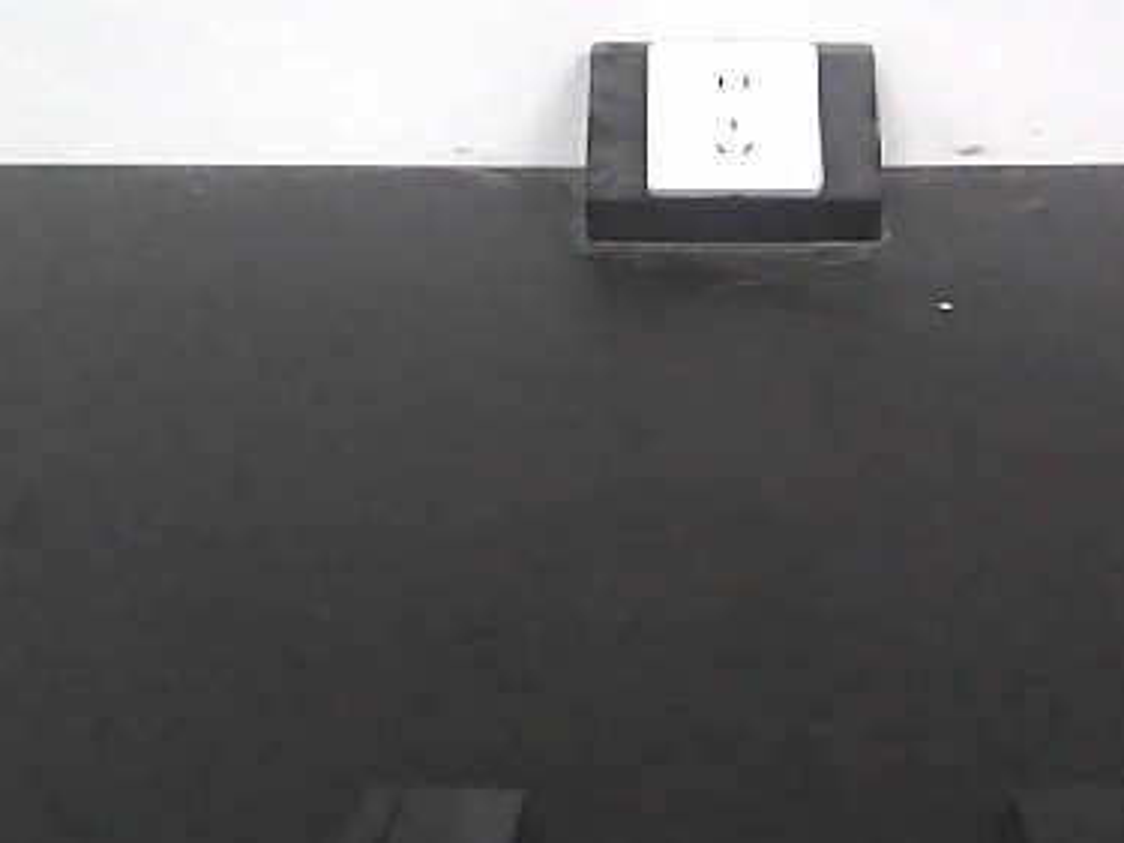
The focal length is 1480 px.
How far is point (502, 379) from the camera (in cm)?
63.2
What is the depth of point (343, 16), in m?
0.752
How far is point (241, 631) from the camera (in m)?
0.504
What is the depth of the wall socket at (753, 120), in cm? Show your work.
Real span ≈ 8.5 cm
Endpoints: (648, 120), (819, 120)
Span in pixels = 819 - 648 = 171 px
Distance = focal length · real span / span in pixels = 1480 · 8.5 / 171 = 73.6 cm
